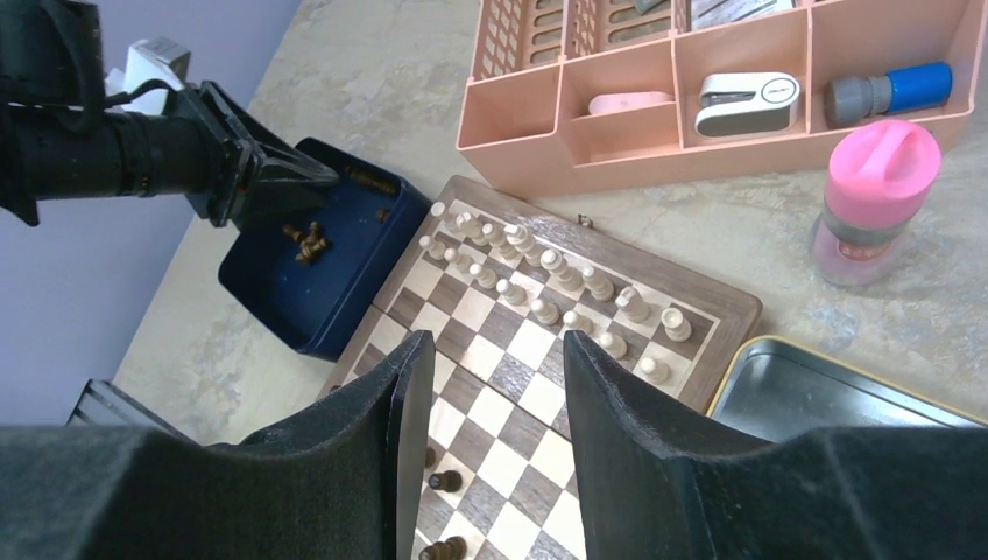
Prompt: Is the blue tray at (307, 300) less than 100 cm away from the gripper tips or not?
Response: Yep.

Prompt: Is the organizer at (564, 51) less than 60 cm away from the gripper tips or not?
Response: Yep.

Prompt: Is the pink bottle at (887, 156) less than 10 cm away from the gripper tips or not?
Response: Nope.

Prompt: Is the board at (499, 420) less than 50 cm away from the gripper tips or not?
Response: Yep.

